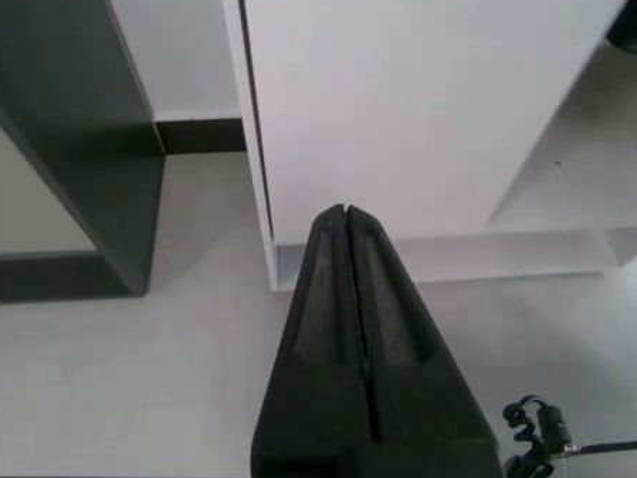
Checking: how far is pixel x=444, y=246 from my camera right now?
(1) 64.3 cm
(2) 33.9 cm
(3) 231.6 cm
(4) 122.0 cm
1
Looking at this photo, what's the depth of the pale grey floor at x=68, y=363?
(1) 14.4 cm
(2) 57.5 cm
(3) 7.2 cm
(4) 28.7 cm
2
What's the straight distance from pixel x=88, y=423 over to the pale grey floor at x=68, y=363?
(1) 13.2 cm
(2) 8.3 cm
2
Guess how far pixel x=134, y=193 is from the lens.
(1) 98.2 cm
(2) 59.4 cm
2
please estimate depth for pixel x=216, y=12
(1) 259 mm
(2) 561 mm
2
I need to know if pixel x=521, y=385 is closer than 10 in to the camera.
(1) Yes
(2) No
2
